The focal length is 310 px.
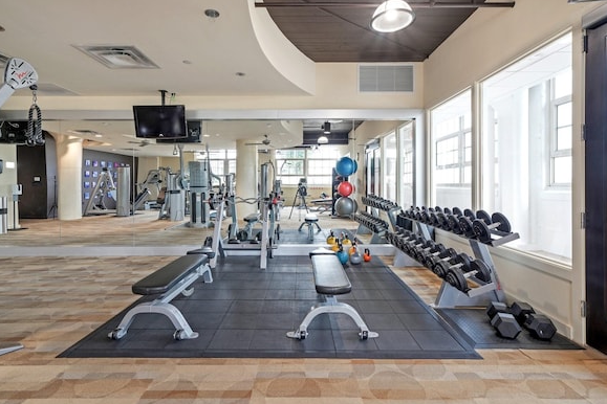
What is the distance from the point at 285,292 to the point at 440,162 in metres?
3.32

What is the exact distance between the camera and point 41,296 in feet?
10.6

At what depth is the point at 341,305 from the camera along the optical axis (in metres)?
2.44

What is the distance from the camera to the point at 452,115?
15.7 ft

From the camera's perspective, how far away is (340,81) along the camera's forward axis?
4.92 meters

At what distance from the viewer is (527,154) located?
4.08 metres

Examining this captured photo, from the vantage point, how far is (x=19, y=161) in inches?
336

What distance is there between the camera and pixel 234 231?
528 centimetres

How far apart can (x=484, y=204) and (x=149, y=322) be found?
363 cm

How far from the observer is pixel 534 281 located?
274 cm

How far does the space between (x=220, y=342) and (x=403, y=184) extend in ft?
14.0

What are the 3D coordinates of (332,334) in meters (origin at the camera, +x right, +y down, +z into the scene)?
(0.22, 1.02, 2.44)

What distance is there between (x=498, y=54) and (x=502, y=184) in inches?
64.4

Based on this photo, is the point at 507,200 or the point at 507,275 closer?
the point at 507,275

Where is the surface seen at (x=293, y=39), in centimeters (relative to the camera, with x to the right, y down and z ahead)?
(-14, -220, 418)

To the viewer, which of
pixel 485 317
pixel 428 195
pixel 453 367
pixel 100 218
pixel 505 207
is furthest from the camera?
pixel 100 218

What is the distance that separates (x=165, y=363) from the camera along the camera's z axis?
206 centimetres

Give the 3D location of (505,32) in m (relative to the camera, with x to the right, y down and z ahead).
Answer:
(1.93, -1.62, 2.99)

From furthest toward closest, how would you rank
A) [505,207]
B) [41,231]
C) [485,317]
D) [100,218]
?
[100,218] > [41,231] > [505,207] > [485,317]

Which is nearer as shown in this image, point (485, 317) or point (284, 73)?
point (485, 317)

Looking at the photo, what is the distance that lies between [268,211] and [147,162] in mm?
3736

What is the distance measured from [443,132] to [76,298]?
209 inches

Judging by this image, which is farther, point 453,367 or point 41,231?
point 41,231
